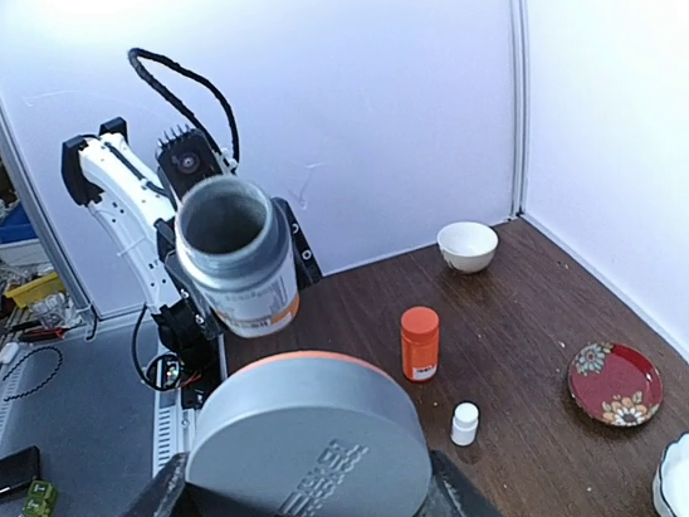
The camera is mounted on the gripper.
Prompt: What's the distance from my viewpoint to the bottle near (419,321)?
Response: Its depth is about 556 mm.

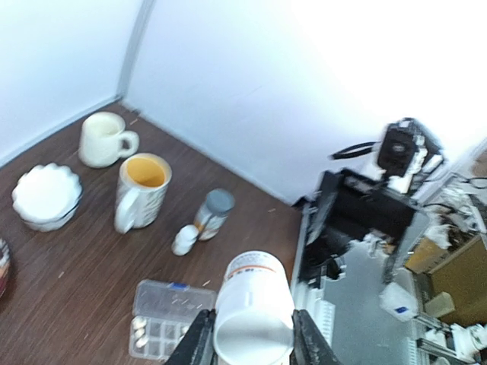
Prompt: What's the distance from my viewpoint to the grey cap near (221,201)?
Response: Its depth is about 483 mm.

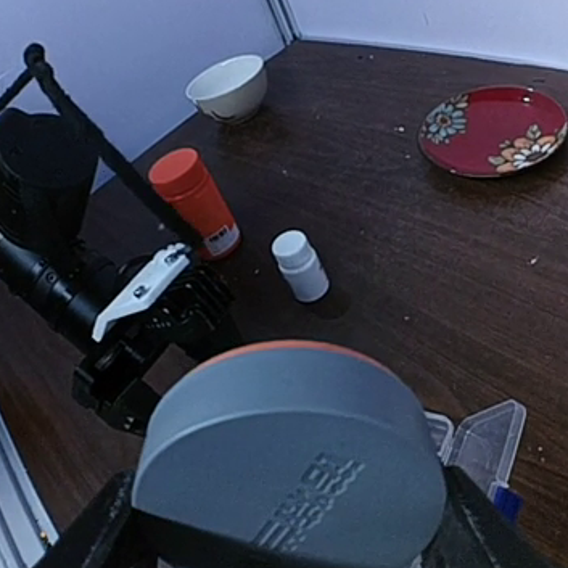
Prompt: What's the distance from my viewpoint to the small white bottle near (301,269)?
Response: Its depth is about 440 mm.

